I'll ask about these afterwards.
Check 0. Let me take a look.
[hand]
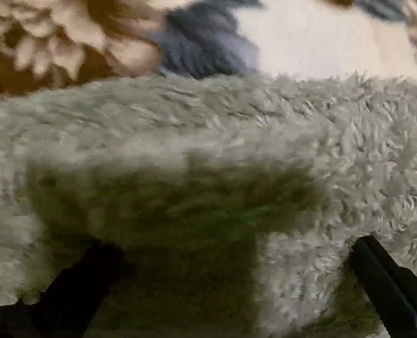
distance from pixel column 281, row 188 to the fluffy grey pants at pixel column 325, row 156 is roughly 2 cm
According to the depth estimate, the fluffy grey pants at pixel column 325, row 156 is 10 cm from the camera.
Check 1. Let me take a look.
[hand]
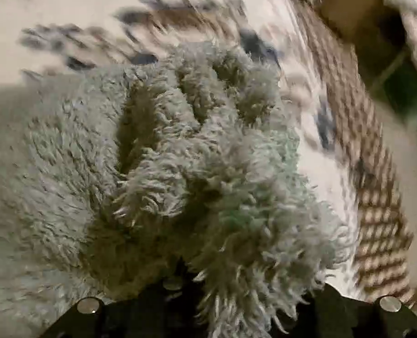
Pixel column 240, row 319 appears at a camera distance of 7 cm.
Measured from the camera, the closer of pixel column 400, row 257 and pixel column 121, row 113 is pixel column 121, row 113.
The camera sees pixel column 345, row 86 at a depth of 51 cm.
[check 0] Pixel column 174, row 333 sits 10 cm from the camera.
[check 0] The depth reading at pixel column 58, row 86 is 11 cm.
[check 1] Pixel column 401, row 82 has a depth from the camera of 171 cm.
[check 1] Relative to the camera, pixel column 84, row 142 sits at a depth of 14 cm.
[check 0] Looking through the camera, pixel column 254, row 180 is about 10 cm away.
